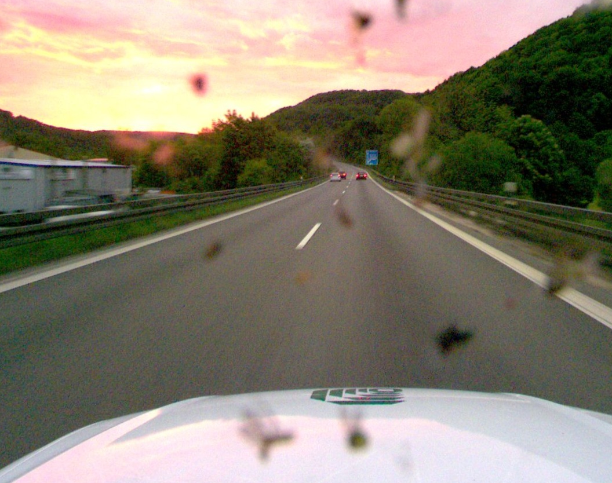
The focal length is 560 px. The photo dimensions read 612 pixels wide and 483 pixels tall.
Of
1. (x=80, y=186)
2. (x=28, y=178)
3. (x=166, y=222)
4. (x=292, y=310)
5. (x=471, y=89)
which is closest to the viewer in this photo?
(x=292, y=310)

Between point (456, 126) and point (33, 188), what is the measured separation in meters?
51.1

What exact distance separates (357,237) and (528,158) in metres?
54.6

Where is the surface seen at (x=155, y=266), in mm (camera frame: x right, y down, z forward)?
(-2610, 397, 10240)

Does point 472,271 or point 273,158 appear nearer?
point 472,271

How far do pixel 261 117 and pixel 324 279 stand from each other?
218ft

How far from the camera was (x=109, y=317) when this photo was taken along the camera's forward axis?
260 inches

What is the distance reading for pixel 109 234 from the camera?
1407 cm

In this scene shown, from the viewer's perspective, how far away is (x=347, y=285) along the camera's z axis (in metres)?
8.01

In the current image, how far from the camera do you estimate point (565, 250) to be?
10.6 m

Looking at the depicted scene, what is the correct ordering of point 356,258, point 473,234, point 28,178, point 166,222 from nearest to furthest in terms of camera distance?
point 356,258 < point 473,234 < point 166,222 < point 28,178

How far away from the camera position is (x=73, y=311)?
6.94 metres

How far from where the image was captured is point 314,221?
19.2 m

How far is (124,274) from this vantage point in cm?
937

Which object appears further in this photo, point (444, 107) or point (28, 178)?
point (444, 107)

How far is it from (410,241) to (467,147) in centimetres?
5041

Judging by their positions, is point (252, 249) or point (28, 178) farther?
point (28, 178)

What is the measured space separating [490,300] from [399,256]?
13.0 ft

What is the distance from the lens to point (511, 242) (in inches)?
491

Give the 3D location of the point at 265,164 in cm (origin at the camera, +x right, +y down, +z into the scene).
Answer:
(-381, -753, 5498)

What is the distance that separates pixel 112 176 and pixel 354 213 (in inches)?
1729

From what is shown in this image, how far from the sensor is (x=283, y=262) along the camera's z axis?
33.6ft

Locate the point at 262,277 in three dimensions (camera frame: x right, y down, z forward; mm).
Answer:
(-629, 521, 8819)
